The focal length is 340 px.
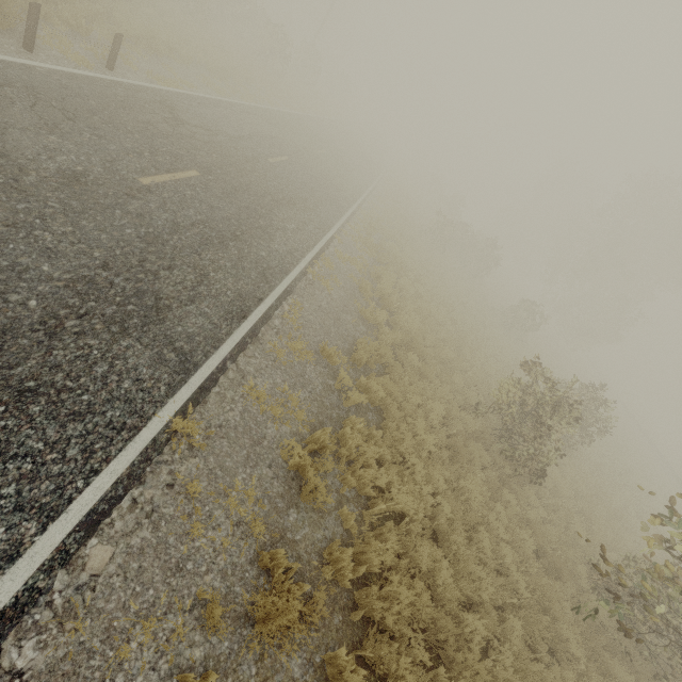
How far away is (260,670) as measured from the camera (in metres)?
3.76

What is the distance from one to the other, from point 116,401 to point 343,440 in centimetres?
394

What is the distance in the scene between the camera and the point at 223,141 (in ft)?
38.3

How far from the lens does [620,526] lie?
47.5 ft

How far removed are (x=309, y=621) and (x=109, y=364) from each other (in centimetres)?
412

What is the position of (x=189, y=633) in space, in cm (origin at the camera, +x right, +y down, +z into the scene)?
(-159, 306, 356)

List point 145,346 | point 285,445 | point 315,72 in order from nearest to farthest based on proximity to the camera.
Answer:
point 145,346 → point 285,445 → point 315,72

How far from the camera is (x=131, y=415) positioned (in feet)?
14.3

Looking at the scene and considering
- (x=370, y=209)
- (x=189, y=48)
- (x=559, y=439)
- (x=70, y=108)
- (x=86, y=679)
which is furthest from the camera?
(x=370, y=209)

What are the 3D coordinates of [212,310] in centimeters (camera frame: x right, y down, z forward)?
(-242, -57, 641)

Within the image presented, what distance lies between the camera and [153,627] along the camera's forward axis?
3.40m

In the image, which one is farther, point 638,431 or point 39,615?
point 638,431

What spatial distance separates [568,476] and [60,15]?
23.1m

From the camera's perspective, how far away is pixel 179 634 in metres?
3.49

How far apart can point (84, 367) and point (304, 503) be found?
3639 millimetres

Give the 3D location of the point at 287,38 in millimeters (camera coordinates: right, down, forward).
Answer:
(-4088, -22951, 25906)

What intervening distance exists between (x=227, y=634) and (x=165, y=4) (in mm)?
26225

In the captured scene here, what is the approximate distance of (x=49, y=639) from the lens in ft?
9.67

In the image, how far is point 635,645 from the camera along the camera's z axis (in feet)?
27.5

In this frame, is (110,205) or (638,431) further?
(638,431)

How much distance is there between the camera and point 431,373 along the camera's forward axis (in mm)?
11125

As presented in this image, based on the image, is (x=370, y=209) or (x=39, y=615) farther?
(x=370, y=209)

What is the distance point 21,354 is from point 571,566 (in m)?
12.8
